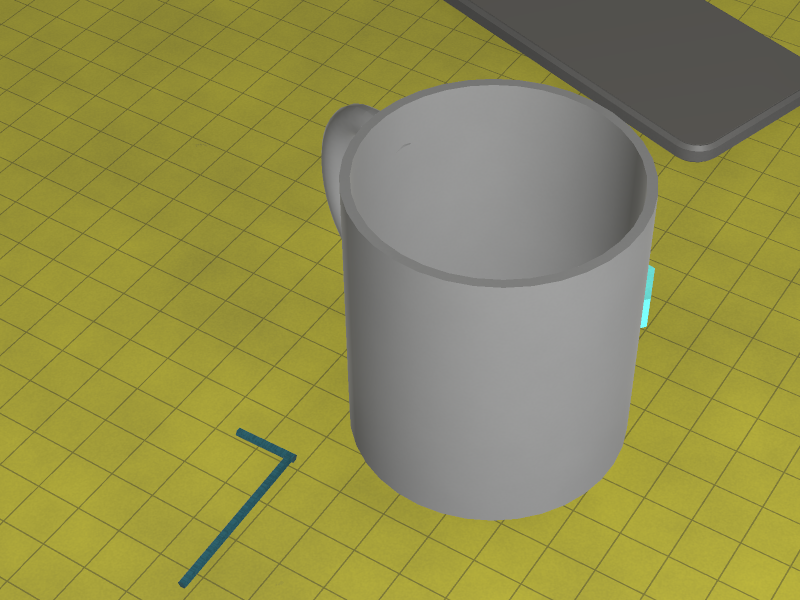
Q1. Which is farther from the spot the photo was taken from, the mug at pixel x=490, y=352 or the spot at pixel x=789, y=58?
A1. spot at pixel x=789, y=58

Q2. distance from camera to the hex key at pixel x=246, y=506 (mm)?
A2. 505

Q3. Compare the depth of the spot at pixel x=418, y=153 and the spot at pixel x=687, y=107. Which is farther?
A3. spot at pixel x=687, y=107

